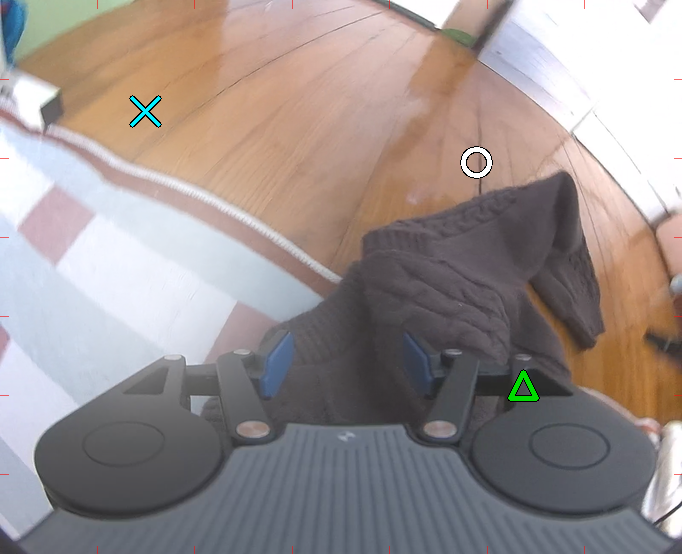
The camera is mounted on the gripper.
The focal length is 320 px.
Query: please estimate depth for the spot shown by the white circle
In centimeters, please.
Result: 41.3 centimeters
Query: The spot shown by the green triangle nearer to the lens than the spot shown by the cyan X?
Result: Yes
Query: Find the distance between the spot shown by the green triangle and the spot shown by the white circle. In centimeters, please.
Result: 41.2 centimeters
